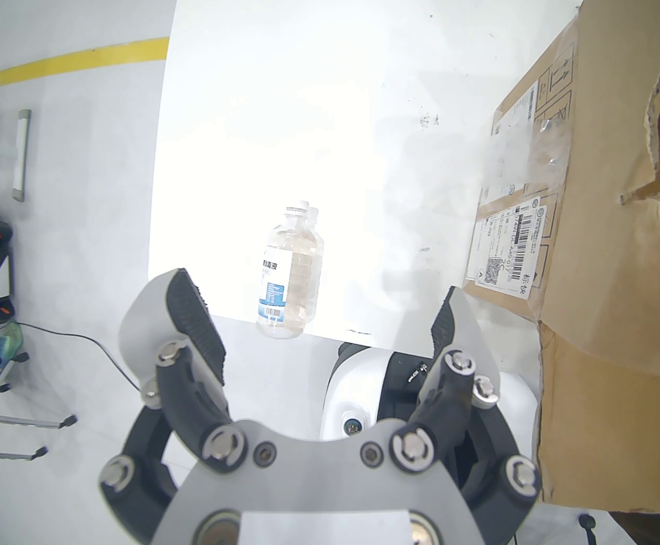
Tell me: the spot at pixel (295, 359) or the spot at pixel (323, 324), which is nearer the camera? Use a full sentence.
Out of the spot at pixel (295, 359) and the spot at pixel (323, 324), closest to the camera is the spot at pixel (323, 324).

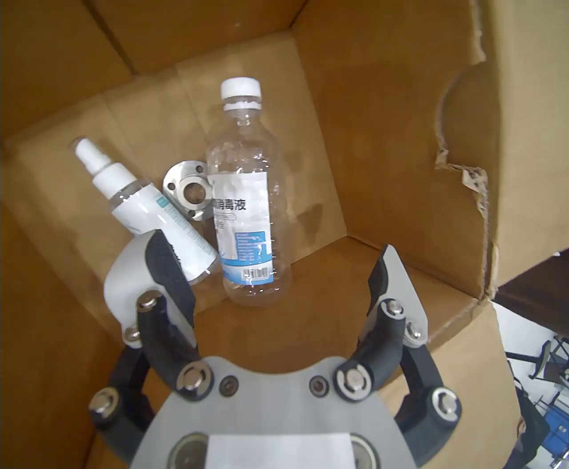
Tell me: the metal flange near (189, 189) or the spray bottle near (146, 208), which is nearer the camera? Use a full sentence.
Out of the metal flange near (189, 189) and the spray bottle near (146, 208), closest to the camera is the spray bottle.

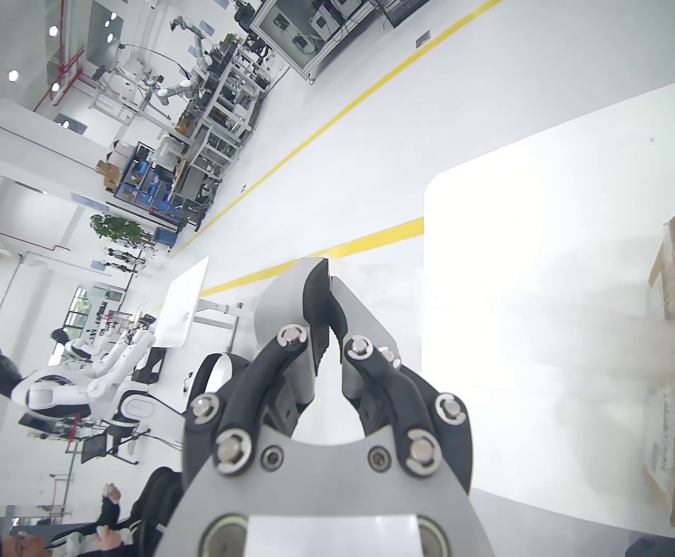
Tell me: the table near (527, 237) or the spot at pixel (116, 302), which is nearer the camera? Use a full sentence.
Out of the table near (527, 237) and the spot at pixel (116, 302), closest to the camera is the table near (527, 237).

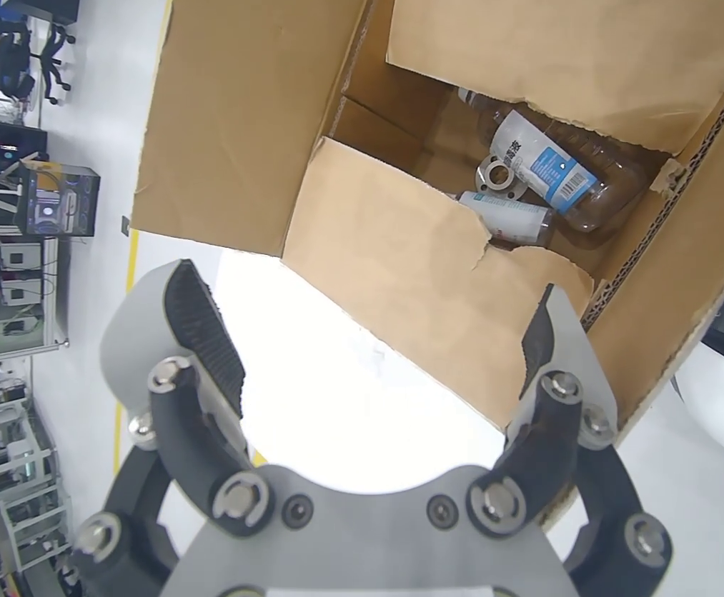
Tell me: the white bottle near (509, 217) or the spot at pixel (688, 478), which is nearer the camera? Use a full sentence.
Out of the white bottle near (509, 217) and the spot at pixel (688, 478), closest to the camera is the white bottle near (509, 217).

